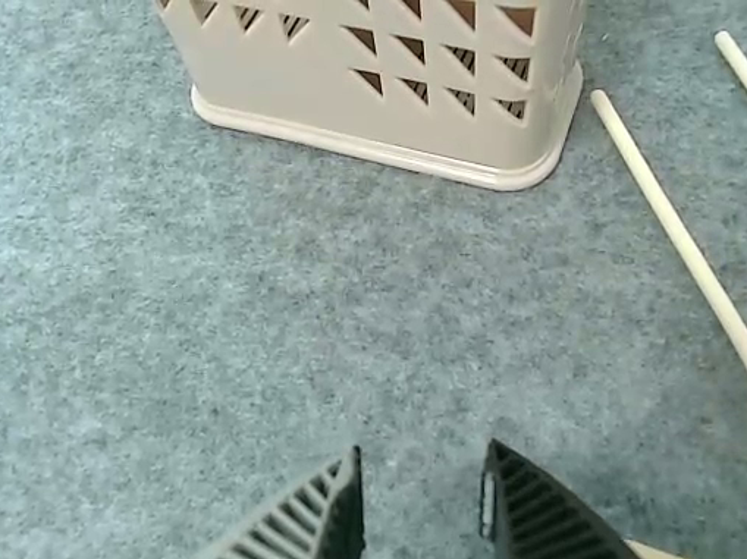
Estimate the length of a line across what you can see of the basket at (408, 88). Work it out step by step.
Real size: about 14.4 cm
Edges: (191, 96), (578, 96)
Apparent size = 578 - 191 = 387 px
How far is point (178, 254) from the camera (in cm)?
23.2
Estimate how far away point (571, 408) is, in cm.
19.8
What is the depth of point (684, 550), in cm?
18.0
